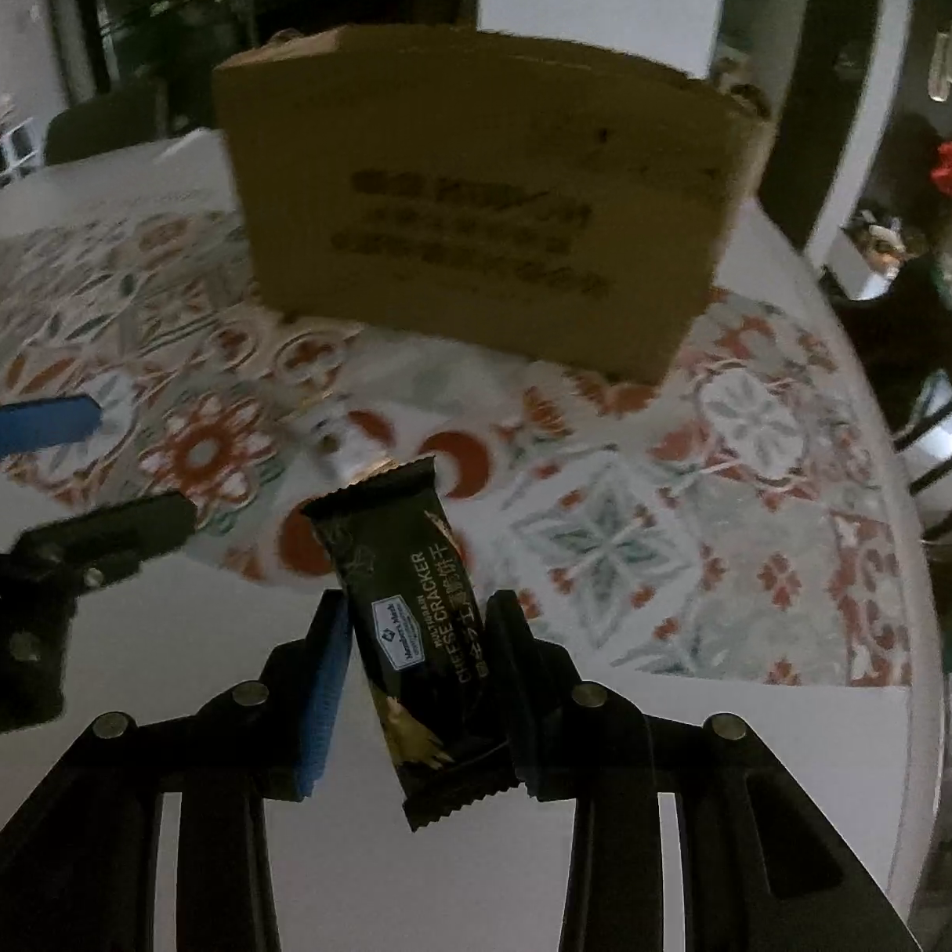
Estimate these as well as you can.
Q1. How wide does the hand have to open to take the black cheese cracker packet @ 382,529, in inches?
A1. 1.2in

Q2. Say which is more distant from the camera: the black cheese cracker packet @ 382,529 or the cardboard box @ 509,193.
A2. the cardboard box

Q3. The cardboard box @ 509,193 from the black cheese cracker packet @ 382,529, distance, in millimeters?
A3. 140mm

